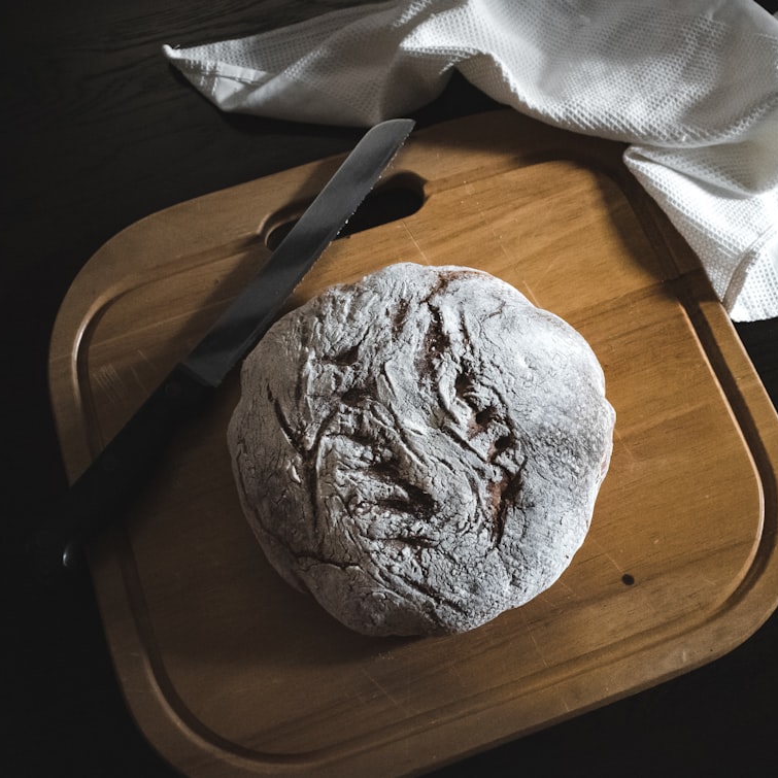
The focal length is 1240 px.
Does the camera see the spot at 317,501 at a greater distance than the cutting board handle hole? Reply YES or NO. NO
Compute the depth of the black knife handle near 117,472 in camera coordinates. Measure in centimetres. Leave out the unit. 66
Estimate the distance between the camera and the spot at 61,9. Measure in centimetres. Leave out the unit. 81
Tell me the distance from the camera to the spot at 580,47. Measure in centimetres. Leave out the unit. 74
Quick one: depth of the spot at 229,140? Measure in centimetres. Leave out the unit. 78
